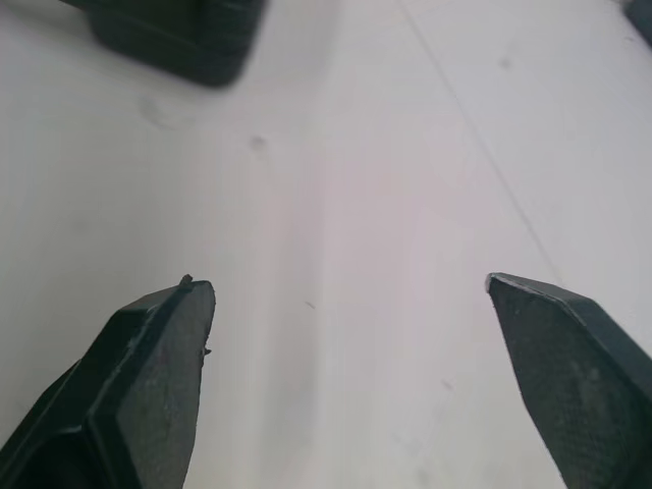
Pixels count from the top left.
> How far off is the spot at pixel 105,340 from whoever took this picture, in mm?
64 mm
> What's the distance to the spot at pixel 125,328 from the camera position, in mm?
66 mm
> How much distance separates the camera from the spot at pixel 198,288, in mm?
91 mm
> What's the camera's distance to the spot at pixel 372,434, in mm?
160 mm
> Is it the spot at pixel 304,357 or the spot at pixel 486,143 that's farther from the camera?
the spot at pixel 486,143
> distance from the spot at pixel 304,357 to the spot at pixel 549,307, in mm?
108 mm
